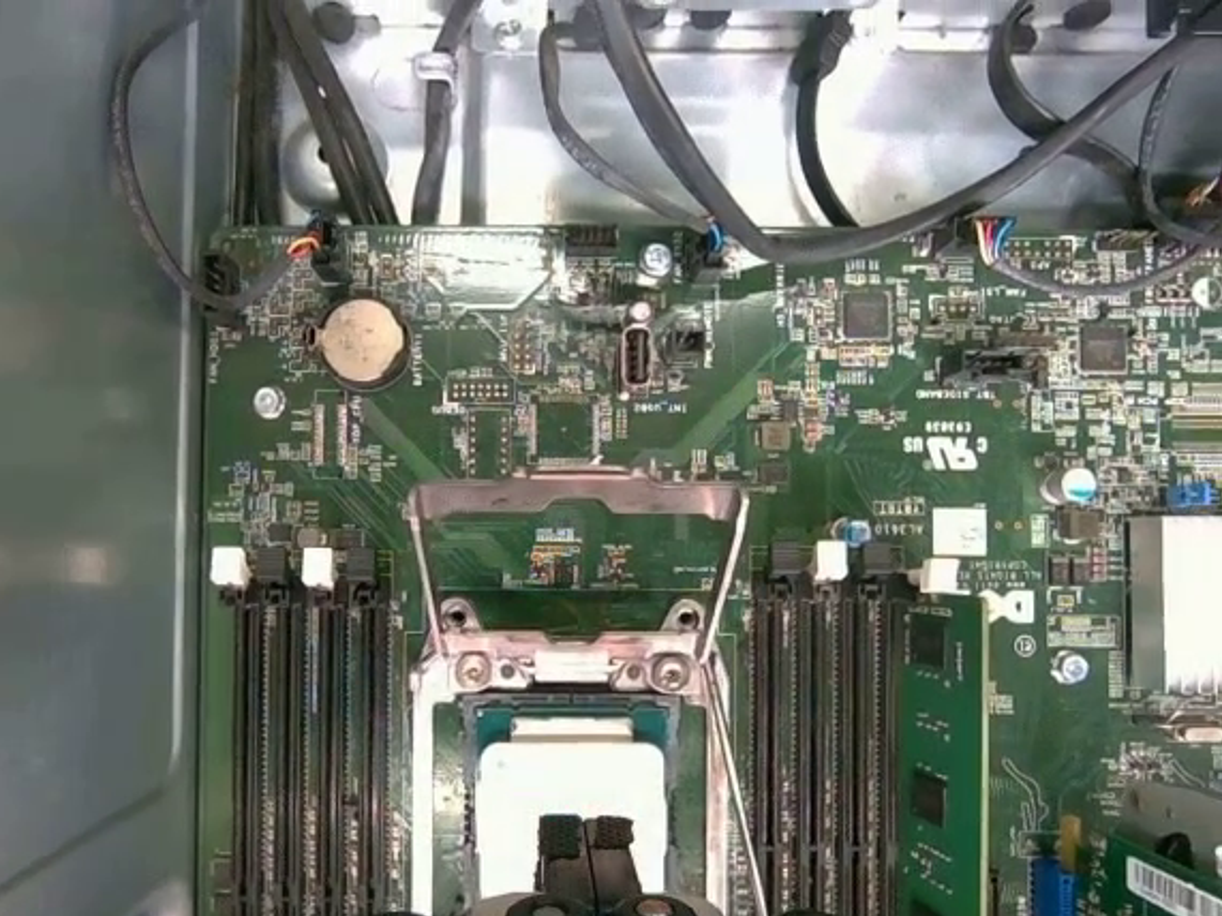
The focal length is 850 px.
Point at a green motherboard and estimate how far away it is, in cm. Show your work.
Pixel: (854, 482)
Edge pixels: (204, 601), (1158, 633)
Size in the image = sqrt((1158 - 204)^2 + (633 - 601)^2) = 955 px
Actual size ≈ 22.6 cm
Distance = focal length * actual size / size in the image = 850 * 22.6 / 955 = 20.1 cm
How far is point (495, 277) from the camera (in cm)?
20.8
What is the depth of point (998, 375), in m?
0.20
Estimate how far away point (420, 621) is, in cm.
20.5
